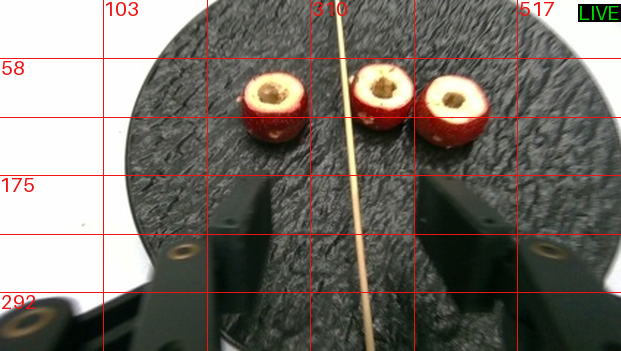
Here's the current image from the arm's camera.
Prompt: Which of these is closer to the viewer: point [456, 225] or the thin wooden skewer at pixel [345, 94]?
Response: point [456, 225]

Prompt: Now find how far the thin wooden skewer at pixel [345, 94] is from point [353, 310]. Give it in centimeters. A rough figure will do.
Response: 10

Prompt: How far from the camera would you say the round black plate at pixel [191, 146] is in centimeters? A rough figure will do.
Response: 14

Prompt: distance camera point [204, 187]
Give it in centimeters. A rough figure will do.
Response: 13

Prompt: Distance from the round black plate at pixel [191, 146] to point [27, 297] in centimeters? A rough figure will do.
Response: 9

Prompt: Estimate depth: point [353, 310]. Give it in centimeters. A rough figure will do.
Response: 11

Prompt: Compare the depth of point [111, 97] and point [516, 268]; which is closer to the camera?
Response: point [516, 268]

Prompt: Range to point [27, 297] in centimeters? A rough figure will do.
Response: 13

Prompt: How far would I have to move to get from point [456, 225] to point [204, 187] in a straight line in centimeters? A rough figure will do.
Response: 10

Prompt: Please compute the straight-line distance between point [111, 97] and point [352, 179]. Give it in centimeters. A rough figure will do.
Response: 14

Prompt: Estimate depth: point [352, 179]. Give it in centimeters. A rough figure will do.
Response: 14

